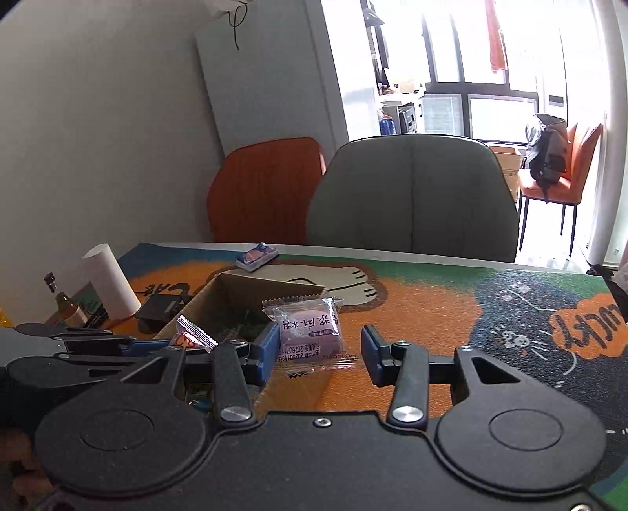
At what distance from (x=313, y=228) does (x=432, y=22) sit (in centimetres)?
288.6

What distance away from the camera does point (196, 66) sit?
35.19 inches

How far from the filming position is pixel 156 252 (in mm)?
722

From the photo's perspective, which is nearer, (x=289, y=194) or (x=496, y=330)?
(x=496, y=330)

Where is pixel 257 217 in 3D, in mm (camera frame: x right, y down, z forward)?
(-224, -147, 992)

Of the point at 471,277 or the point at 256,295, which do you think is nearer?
the point at 256,295

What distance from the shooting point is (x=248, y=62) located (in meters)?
0.827

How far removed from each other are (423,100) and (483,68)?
75.8 cm

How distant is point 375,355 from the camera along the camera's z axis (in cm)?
10.6

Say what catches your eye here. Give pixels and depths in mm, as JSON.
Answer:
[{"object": "purple snack packet", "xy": [310, 334], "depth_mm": 138}]

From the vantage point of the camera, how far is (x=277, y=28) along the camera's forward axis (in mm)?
725

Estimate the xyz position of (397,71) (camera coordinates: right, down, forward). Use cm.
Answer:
(76.6, -193.8, 249.3)

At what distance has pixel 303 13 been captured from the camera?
0.672 meters

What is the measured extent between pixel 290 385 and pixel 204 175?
1.027 metres

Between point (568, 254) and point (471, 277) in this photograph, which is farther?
point (568, 254)

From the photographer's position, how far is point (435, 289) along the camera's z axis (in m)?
0.414

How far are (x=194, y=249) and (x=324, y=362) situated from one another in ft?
2.092

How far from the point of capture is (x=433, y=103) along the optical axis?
8.346ft
